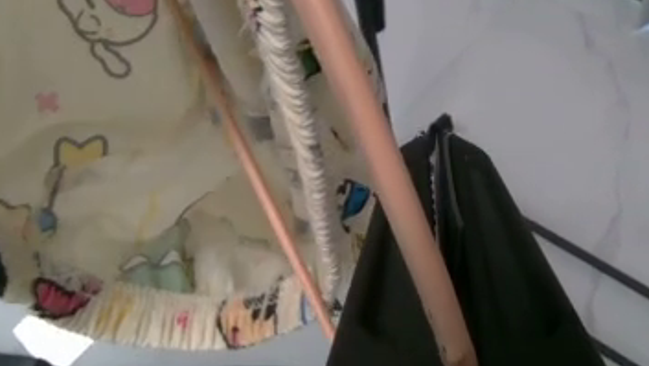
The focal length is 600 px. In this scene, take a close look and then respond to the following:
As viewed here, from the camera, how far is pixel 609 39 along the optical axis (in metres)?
1.387

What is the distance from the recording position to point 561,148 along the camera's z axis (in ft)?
4.137

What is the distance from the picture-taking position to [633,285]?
1074mm

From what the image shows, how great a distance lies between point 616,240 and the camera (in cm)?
113.2

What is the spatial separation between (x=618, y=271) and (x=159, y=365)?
89.6 centimetres

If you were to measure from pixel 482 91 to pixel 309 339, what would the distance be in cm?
69.4

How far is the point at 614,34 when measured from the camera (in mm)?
1393

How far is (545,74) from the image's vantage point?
137.2cm

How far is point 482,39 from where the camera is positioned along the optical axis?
57.56 inches

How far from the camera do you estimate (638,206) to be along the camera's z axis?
115.8 cm

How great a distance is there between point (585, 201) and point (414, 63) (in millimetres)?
538

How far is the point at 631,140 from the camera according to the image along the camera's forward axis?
1.239 metres

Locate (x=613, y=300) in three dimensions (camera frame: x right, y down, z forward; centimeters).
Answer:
(54.3, 22.2, 107.2)

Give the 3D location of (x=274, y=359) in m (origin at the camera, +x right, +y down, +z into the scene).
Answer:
(-0.089, 0.330, 1.135)

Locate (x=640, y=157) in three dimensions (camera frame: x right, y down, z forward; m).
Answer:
(0.679, -0.055, 1.213)

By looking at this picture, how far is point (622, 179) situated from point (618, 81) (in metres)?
0.266
